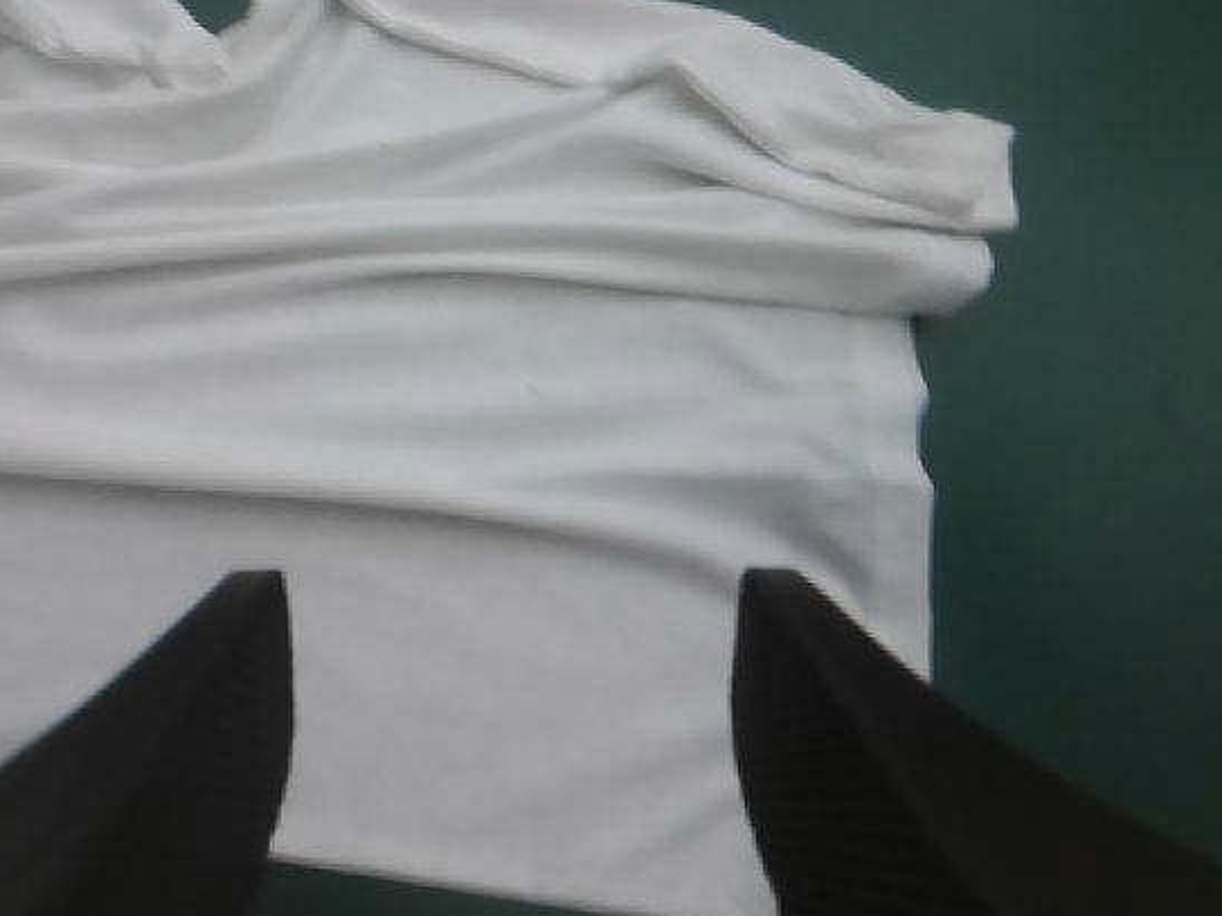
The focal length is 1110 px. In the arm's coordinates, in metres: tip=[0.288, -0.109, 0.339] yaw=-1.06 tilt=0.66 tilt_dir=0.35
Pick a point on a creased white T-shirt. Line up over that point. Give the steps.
Creased white T-shirt: at (471, 298)
Where the gripper would land: (428, 676)
Error right in the image ≈ 0.016 m
Error up in the image ≈ 0.130 m
Image right, in the arm's axes = (cos(yaw), sin(yaw)) = (cos(-1.06), sin(-1.06)) = (0.489, -0.872)
Image up, in the arm's axes = (-sin(yaw), cos(yaw)) = (0.872, 0.489)
Move = error right * image right + error up * image up = 0.016 * (0.489, -0.872) + 0.130 * (0.872, 0.489) = (0.121, 0.050) m
Goal = tip + move = (0.288, -0.109) + (0.121, 0.050) = (0.409, -0.059) m
Distance to move = sqrt(0.121^2 + 0.050^2) = 0.131 m
Lined up to begin with (within 0.02 m)? 0.131 >= 0.02, so no
